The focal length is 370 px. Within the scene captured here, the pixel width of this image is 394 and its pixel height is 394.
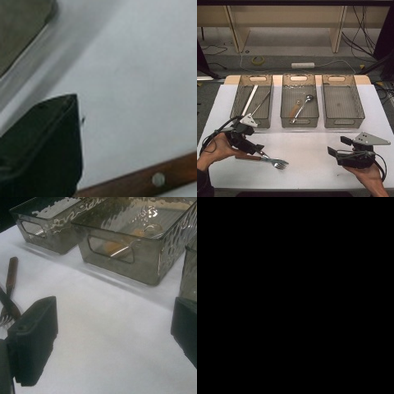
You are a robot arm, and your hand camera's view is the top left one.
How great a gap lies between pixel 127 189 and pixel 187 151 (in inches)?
1.37

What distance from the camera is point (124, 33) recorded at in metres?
0.203

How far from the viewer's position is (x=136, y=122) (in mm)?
191

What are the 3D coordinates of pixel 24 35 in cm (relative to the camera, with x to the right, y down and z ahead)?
(-3.6, -3.2, 19.8)

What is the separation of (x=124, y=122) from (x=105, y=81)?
0.024m

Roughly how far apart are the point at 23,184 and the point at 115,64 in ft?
0.437

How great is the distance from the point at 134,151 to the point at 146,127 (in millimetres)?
13

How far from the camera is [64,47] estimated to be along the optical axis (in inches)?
8.14

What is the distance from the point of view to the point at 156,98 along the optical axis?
0.191 metres

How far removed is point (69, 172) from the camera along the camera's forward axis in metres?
0.093

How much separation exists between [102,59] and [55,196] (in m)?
0.123

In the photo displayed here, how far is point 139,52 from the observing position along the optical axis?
199mm

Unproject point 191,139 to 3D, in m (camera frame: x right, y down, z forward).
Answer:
(0.047, 0.021, 0.184)

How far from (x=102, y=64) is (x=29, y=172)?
13.0cm

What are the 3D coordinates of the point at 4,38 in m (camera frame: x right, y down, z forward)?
(-0.042, -0.028, 0.186)

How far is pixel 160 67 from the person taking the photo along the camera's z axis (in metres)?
0.195

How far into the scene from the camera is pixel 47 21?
0.682 ft

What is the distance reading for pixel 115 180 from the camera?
180 mm
